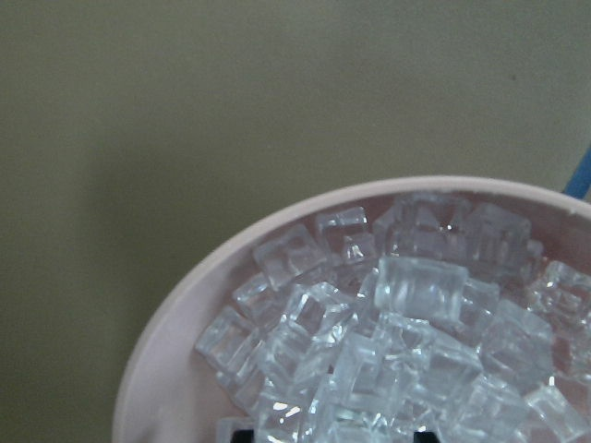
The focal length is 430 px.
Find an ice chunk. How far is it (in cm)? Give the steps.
Pixel: (290, 256)
Edges: (263, 272), (315, 242)
Size in the image = √((315 − 263)² + (272 − 242)²) = 60 px
Real size ≈ 2.4 cm
Depth = focal length × real size ÷ size in the image = 430 × 2.4 ÷ 60 = 17.2 cm
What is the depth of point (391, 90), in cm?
20.0
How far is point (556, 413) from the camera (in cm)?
16.6
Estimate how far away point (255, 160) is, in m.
0.213
